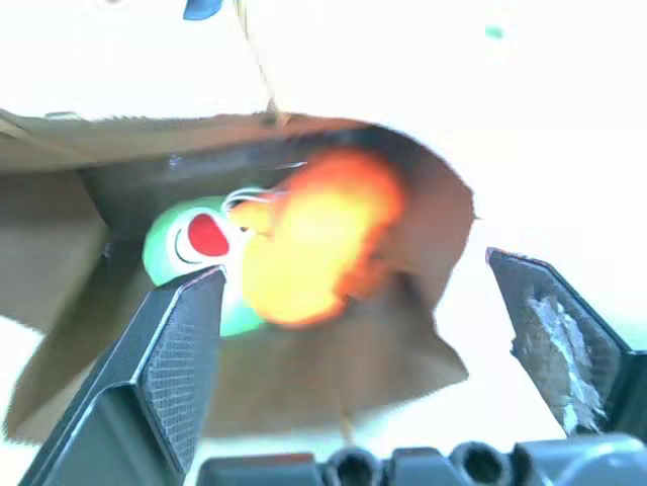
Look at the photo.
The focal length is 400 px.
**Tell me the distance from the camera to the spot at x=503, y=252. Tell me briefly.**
10.1cm or so.

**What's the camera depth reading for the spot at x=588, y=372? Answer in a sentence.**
It's 7.0cm away.

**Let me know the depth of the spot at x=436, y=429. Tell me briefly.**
Roughly 17.3cm from the viewpoint.

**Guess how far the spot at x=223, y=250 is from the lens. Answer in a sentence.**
Its depth is about 19.7cm.

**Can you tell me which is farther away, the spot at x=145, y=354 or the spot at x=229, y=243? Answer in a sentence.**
The spot at x=229, y=243, it's more distant.

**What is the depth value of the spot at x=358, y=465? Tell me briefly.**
Somewhere near 6.1cm.

